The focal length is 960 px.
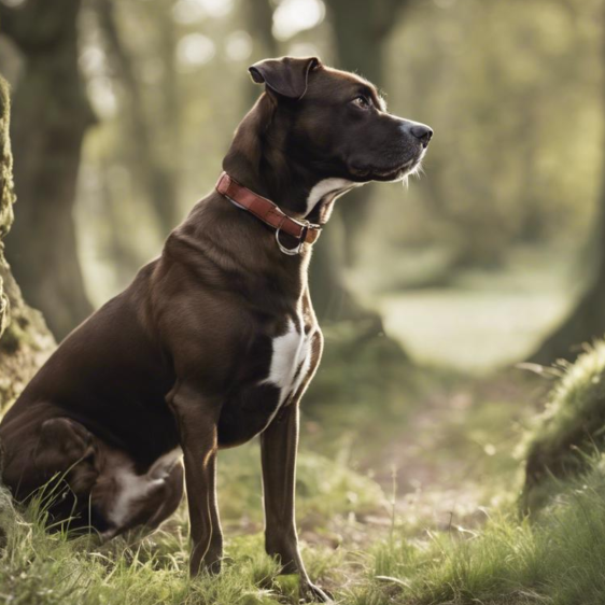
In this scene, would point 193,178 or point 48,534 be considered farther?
point 193,178

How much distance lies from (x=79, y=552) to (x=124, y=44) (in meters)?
18.0

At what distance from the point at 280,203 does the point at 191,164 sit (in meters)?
32.2

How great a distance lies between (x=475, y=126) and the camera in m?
27.7

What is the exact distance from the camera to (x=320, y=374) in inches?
374

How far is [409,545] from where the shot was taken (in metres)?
4.67

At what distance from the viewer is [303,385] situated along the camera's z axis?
4528mm

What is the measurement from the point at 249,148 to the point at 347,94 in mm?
546

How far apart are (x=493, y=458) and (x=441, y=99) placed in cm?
2479

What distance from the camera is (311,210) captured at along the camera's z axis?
177 inches

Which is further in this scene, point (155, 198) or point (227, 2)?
point (227, 2)

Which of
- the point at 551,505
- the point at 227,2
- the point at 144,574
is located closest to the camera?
the point at 144,574

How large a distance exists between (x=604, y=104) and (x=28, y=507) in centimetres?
2355

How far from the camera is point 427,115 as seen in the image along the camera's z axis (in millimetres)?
30134

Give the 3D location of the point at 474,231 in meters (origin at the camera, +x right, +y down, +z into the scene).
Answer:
(4.99, -2.05, 27.66)

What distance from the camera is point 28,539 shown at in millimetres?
3685

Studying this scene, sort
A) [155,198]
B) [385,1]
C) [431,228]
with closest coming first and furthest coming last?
[385,1] → [155,198] → [431,228]

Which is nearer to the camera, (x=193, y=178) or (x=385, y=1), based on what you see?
(x=385, y=1)

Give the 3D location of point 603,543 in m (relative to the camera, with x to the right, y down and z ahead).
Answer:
(1.23, 0.99, 3.91)

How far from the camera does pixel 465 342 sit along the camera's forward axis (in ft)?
48.0

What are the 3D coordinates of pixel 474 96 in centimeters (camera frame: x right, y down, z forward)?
(494, -593, 2728)

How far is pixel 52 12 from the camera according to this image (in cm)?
971

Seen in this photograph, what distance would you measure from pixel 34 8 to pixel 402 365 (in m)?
5.46
